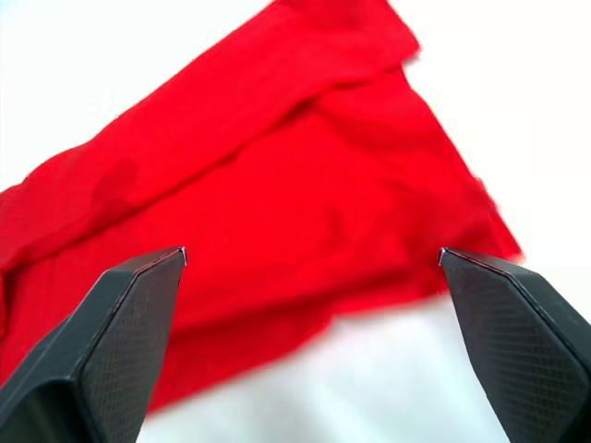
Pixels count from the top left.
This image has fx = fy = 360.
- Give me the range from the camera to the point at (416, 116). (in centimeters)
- Looking through the camera, the point at (416, 116) is about 16.0 centimeters away.
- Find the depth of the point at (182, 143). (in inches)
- Relative to the camera, the point at (182, 143) sits at a depth of 8.7 inches.
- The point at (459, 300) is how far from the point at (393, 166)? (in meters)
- The Euclidean distance from the point at (393, 166) to the point at (459, 300) measures 0.077 meters.
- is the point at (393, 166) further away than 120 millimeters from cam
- yes
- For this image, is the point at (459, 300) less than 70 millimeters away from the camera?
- no
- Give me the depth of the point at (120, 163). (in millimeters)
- The camera sees the point at (120, 163) at a depth of 239 millimeters.
